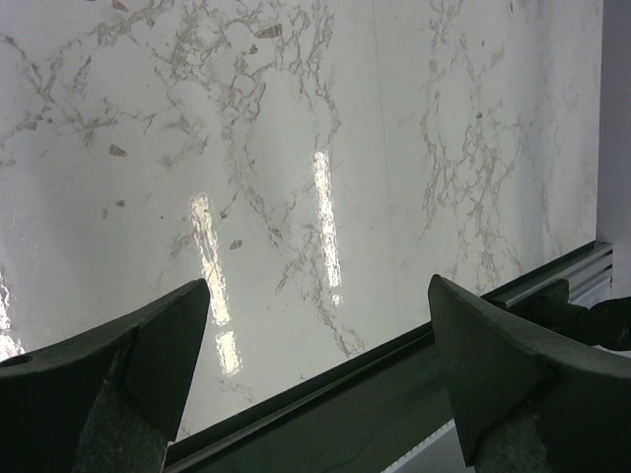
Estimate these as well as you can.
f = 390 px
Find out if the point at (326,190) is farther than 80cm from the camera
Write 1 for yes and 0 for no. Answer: 0
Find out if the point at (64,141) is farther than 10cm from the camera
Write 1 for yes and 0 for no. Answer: 1
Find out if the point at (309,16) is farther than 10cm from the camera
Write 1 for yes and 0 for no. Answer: 1
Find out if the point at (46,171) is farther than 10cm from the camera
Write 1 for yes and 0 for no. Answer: 1
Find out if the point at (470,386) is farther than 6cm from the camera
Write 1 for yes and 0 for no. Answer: 1
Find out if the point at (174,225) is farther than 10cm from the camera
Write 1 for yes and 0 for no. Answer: 1
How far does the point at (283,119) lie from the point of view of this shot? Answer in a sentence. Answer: The point at (283,119) is at a depth of 31.4cm.
